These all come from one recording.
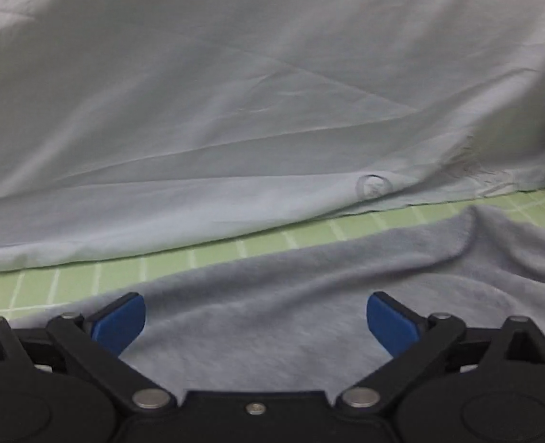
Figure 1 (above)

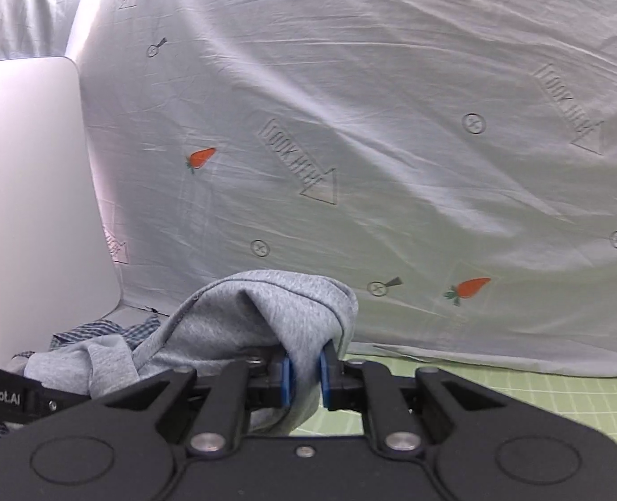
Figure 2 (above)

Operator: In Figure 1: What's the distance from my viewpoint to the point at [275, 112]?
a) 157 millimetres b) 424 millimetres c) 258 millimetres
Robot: c)
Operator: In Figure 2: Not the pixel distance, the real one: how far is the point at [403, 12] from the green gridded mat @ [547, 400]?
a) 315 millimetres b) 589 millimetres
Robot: b)
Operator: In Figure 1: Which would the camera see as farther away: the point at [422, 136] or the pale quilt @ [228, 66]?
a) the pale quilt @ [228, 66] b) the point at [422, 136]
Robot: b)
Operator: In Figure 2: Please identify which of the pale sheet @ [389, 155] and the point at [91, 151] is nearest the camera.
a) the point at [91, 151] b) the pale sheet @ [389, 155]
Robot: b)
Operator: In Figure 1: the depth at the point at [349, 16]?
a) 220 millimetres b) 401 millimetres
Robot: a)
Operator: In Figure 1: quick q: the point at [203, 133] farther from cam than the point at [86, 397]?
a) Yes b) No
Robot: a)
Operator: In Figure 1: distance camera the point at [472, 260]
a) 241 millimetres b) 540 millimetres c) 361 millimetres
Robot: a)
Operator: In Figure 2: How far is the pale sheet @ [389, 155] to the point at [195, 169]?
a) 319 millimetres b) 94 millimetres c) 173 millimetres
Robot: a)
